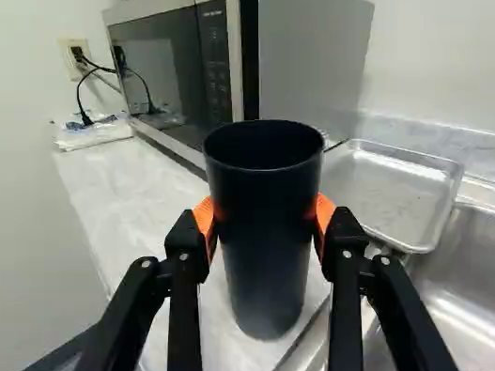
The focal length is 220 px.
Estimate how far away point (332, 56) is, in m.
0.40
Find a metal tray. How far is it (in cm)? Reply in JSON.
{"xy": [392, 188], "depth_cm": 43.2}
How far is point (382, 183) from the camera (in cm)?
44.9
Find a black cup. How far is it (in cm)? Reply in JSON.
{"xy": [268, 244], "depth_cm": 13.3}
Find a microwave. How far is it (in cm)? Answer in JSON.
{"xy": [307, 46], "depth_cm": 34.2}
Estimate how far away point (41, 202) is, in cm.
69.0
